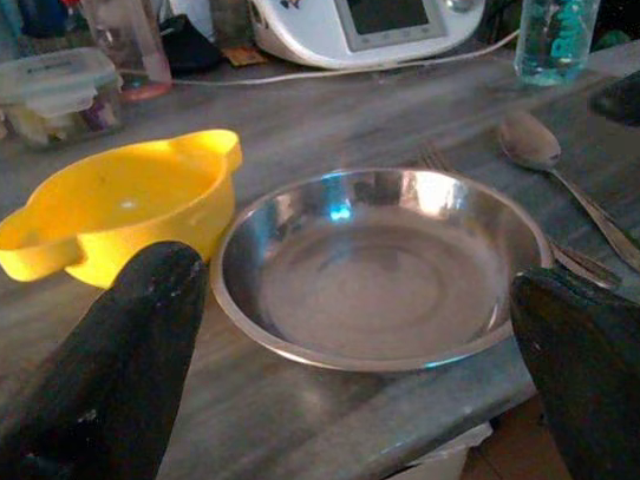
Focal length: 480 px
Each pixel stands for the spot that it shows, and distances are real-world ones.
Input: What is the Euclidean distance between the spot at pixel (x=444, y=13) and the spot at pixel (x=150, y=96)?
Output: I get 35.7 centimetres.
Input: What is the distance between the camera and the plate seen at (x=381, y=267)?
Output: Roughly 26.1 centimetres.
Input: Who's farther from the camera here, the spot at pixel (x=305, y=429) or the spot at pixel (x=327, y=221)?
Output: The spot at pixel (x=327, y=221) sits farther back.
